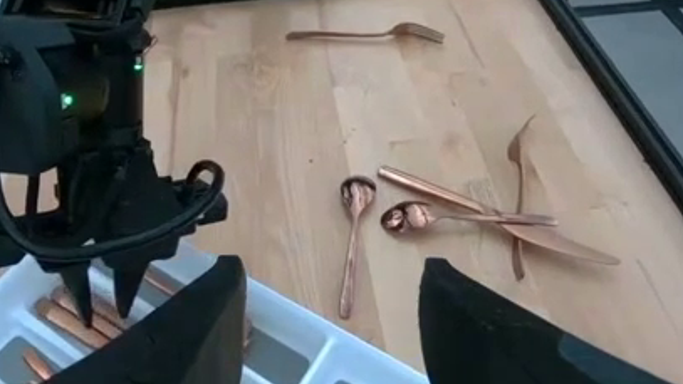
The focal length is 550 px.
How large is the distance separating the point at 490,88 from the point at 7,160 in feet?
1.773

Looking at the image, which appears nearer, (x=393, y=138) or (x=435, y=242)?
(x=435, y=242)

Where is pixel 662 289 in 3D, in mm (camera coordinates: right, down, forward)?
(272, 83, 496)

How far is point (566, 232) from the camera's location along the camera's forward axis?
532 millimetres

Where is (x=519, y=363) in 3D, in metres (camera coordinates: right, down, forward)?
(0.022, 0.021, 0.071)

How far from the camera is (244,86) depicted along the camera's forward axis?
25.80 inches

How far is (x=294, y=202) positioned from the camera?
0.546 meters

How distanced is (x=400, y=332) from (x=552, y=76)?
38.6 centimetres

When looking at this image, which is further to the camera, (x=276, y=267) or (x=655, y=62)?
(x=655, y=62)

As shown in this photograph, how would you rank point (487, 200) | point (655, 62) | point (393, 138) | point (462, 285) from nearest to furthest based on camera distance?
point (462, 285) < point (487, 200) < point (393, 138) < point (655, 62)

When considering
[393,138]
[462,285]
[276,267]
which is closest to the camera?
[462,285]

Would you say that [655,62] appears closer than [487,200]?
No

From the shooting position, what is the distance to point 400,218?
1.748 ft

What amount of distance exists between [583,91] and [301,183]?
349 mm

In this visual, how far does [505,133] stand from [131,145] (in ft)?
1.376

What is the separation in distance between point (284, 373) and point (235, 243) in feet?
0.448

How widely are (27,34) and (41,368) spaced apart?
11.90 inches

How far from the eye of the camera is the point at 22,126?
24.4 centimetres

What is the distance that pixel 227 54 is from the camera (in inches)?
27.28

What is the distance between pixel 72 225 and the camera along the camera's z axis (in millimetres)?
323

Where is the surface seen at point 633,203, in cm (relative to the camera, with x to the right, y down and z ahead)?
(27.9, 1.1, 55.5)

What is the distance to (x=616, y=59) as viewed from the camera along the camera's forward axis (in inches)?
81.56

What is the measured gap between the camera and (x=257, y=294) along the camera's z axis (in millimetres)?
434
